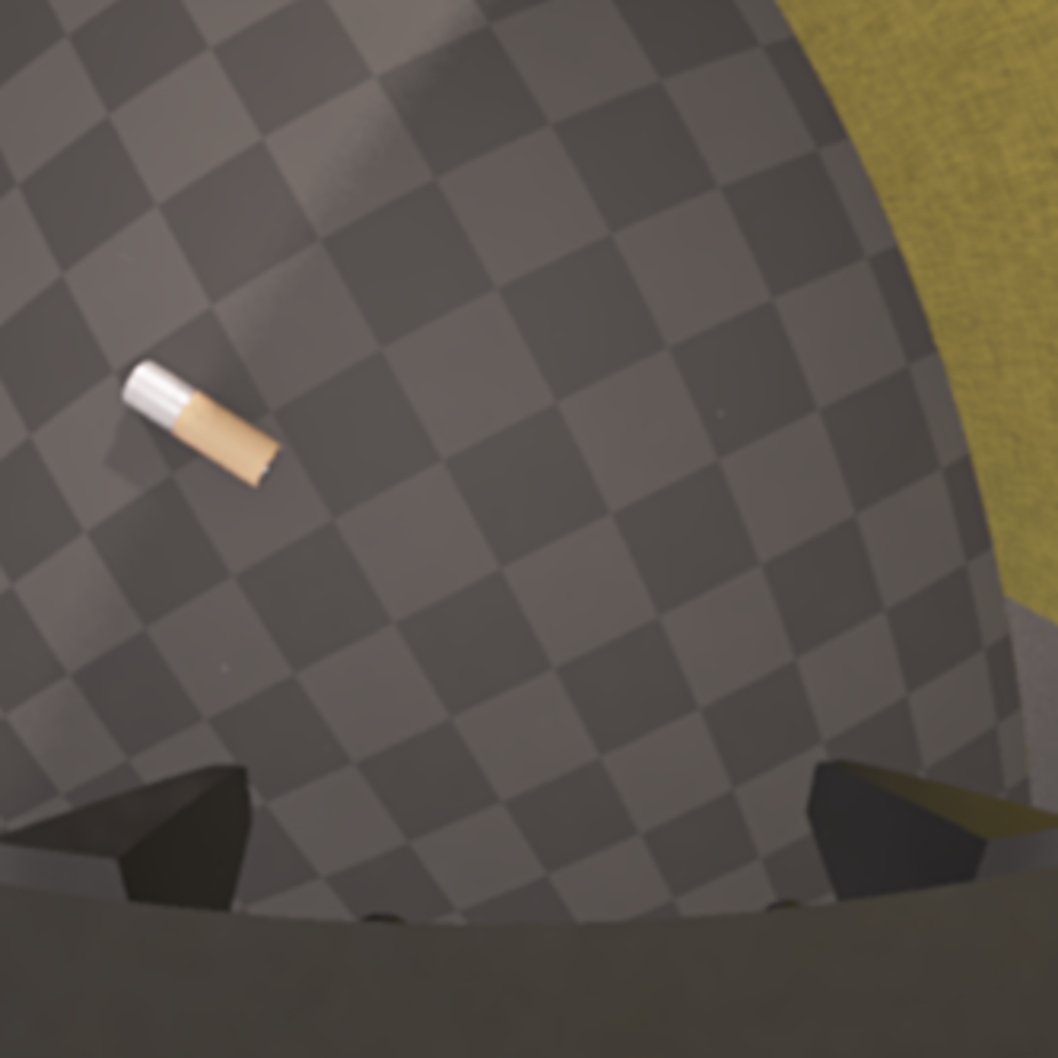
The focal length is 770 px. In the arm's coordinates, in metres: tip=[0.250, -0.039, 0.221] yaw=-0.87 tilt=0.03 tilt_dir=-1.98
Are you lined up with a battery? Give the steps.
Battery: at (201, 424)
Where the gripper would land: (496, 554)
Error right in the image ≈ -0.087 m
Error up in the image ≈ 0.044 m
Image right, in the arm's axes = (cos(yaw), sin(yaw)) = (cos(-0.87), sin(-0.87)) = (0.645, -0.764)
Image up, in the arm's axes = (-sin(yaw), cos(yaw)) = (0.764, 0.645)
Move = error right * image right + error up * image up = -0.087 * (0.645, -0.764) + 0.044 * (0.764, 0.645) = (-0.022, 0.095) m
New position = tip + move = (0.250, -0.039) + (-0.022, 0.095) = (0.228, 0.056) m
Distance to move = sqrt((-0.022)^2 + 0.095^2) = 0.098 m
Lined up (within 0.02 m)? 0.098 >= 0.02, so no
